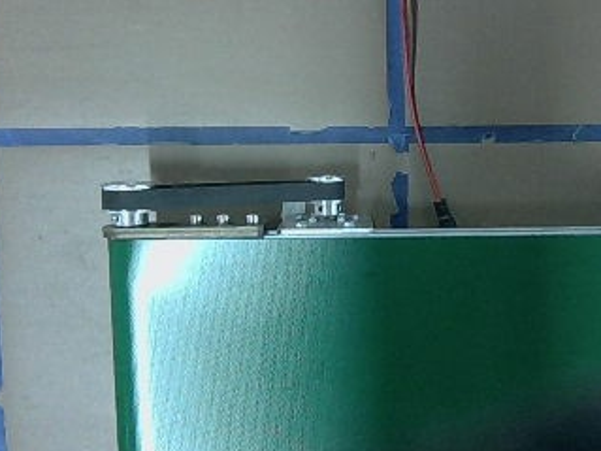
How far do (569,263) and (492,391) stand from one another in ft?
0.252

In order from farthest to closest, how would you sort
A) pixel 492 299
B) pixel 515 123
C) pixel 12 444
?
pixel 12 444 > pixel 515 123 > pixel 492 299

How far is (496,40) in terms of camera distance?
494 mm

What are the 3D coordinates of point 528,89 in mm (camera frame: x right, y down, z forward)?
(132, -79, 497)

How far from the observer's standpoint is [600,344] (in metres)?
0.439

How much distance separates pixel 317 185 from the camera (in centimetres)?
46.6

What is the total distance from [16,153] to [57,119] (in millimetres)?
31

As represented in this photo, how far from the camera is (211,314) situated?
1.467ft

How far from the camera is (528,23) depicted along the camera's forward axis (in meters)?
0.492

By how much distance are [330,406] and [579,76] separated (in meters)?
0.235

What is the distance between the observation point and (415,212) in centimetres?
50.9

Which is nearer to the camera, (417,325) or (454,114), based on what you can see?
(417,325)

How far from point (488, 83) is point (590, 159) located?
75 mm

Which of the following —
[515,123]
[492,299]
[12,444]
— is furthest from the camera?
[12,444]

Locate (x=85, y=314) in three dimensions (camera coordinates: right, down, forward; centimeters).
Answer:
(-12.6, 5.2, 52.8)

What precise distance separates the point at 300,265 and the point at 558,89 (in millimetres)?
187

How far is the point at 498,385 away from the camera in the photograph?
0.444 m

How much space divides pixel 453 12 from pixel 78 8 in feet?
0.696

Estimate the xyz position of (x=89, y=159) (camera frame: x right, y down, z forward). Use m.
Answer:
(-0.121, -0.038, 0.514)

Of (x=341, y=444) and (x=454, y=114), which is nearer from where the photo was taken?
(x=341, y=444)

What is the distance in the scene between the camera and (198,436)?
456 millimetres

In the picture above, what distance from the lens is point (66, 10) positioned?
1.651 ft

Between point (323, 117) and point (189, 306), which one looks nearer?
point (189, 306)
